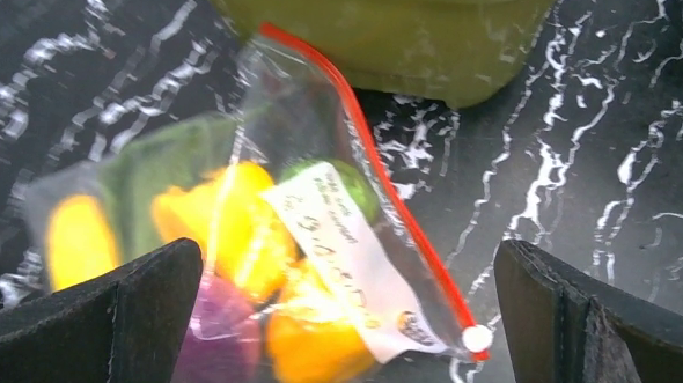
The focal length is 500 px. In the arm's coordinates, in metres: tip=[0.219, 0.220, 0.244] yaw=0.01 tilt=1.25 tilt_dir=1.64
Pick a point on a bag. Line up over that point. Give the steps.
Bag: pixel (328, 295)
Spot straight below the gripper: (393, 314)
Offset right in the image ≈ -0.035 m
Offset up in the image ≈ 0.008 m
Image right, in the arm's axes = (cos(yaw), sin(yaw)) = (cos(0.01), sin(0.01)) = (1.000, 0.010)
Image up, in the arm's axes = (-sin(yaw), cos(yaw)) = (-0.010, 1.000)
Move = offset right × image right + offset up × image up = -0.035 × (1.000, 0.010) + 0.008 × (-0.010, 1.000) = (-0.035, 0.008) m
Goal = tip + move = (0.219, 0.220) + (-0.035, 0.008) = (0.184, 0.228) m
Length of the move = √((-0.035)² + 0.008²) = 0.036 m
Lined up before the move (within 0.02 m)? 0.036 ≥ 0.02, so no
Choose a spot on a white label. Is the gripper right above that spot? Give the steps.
White label: pixel (314, 204)
Spot straight below the gripper: (393, 314)
Offset right in the image ≈ -0.045 m
Offset up in the image ≈ 0.063 m
Image right, in the arm's axes = (cos(yaw), sin(yaw)) = (cos(0.01), sin(0.01)) = (1.000, 0.010)
Image up, in the arm's axes = (-sin(yaw), cos(yaw)) = (-0.010, 1.000)
Move = offset right × image right + offset up × image up = -0.045 × (1.000, 0.010) + 0.063 × (-0.010, 1.000) = (-0.046, 0.063) m
Goal = tip + move = (0.219, 0.220) + (-0.046, 0.063) = (0.173, 0.283) m
Length of the move = √((-0.046)² + 0.063²) = 0.078 m
Lined up (within 0.02 m)? 0.078 ≥ 0.02, so no
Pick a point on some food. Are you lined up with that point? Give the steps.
Food: pixel (82, 247)
Spot straight below the gripper: (393, 314)
Offset right in the image ≈ -0.185 m
Offset up in the image ≈ 0.041 m
Image right, in the arm's axes = (cos(yaw), sin(yaw)) = (cos(0.01), sin(0.01)) = (1.000, 0.010)
Image up, in the arm's axes = (-sin(yaw), cos(yaw)) = (-0.010, 1.000)
Move = offset right × image right + offset up × image up = -0.185 × (1.000, 0.010) + 0.041 × (-0.010, 1.000) = (-0.185, 0.039) m
Goal = tip + move = (0.219, 0.220) + (-0.185, 0.039) = (0.034, 0.259) m
Length of the move = √((-0.185)² + 0.039²) = 0.189 m
Lined up (within 0.02 m)? 0.189 ≥ 0.02, so no
